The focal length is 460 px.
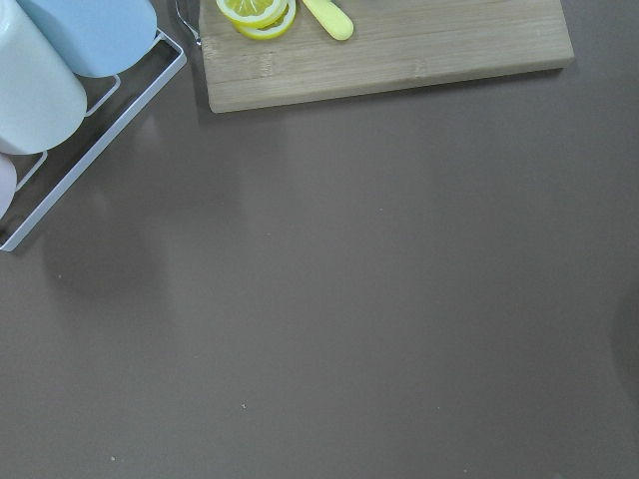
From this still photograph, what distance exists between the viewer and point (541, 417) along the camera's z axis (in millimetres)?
387

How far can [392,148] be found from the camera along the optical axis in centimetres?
41.2

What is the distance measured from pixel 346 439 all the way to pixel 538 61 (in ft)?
1.208

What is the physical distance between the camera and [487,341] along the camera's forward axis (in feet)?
1.290

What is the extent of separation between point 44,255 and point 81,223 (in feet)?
0.131

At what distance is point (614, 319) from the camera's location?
1.314ft

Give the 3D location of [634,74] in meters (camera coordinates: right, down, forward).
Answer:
(0.295, -0.158, 0.433)

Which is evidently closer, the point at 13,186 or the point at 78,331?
the point at 13,186

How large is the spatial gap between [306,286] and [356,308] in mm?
47

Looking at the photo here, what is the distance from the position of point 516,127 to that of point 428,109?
3.21 inches

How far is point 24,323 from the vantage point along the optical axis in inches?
14.87

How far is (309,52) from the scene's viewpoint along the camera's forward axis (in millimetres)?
404

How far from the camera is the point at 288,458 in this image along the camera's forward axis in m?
0.373

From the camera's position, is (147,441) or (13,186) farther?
(147,441)

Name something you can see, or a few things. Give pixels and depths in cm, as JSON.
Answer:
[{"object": "mug rack", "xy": [103, 147], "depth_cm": 39.7}]

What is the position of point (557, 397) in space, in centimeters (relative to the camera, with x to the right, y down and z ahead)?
(20.0, 13.1, 38.9)

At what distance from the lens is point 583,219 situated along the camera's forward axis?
0.411 meters
